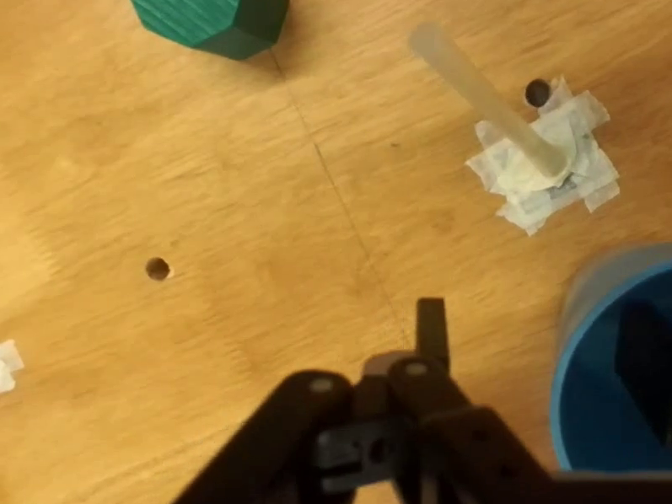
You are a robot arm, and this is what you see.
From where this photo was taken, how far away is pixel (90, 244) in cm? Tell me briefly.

It's roughly 26.0 cm from the lens.

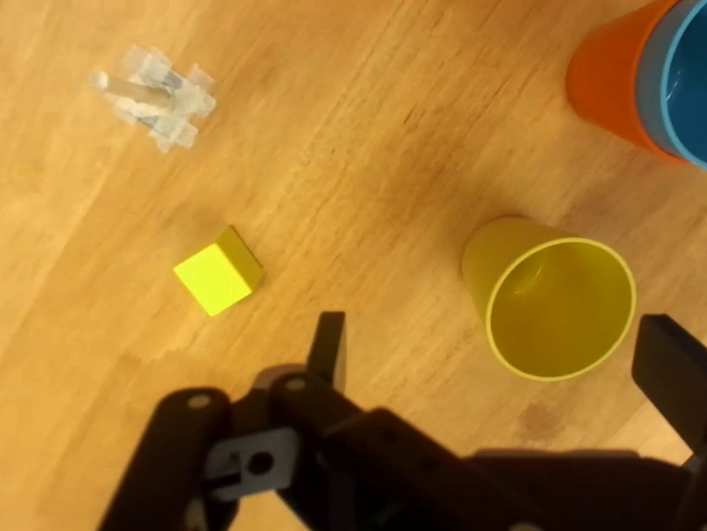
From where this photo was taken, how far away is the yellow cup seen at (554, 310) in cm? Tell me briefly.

It's roughly 31.6 cm from the lens.

